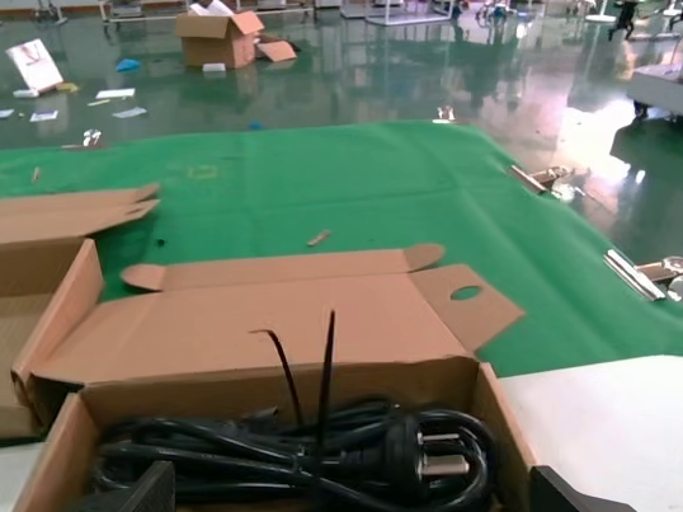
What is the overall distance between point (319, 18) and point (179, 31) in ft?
8.583

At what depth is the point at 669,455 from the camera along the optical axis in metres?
0.302

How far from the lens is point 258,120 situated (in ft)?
10.269

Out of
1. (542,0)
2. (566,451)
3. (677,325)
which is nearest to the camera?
(566,451)

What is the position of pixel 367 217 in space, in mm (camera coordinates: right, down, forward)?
(29, -44, 576)

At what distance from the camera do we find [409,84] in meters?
3.966

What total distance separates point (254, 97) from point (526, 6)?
5.108 metres

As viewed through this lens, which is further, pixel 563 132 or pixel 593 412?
pixel 563 132

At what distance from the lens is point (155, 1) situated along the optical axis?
5716mm

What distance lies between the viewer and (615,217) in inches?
91.06

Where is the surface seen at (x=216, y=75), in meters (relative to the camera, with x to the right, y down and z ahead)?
(-1.015, -1.460, 4.002)

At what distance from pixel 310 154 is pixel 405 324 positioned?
439 mm

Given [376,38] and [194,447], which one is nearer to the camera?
[194,447]

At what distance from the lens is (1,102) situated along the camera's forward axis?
3375 mm

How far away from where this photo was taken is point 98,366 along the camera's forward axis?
308 mm

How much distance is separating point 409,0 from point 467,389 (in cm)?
678.4

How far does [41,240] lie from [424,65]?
4466 mm

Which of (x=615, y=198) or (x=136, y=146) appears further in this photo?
(x=615, y=198)

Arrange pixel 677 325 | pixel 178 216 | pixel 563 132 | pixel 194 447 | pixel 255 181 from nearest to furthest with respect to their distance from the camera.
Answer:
pixel 194 447 → pixel 677 325 → pixel 178 216 → pixel 255 181 → pixel 563 132

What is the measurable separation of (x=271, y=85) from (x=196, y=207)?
343.3cm

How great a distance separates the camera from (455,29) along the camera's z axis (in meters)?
5.749

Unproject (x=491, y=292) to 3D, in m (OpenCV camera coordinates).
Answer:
(0.112, 0.028, 0.378)

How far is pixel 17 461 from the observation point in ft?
0.976
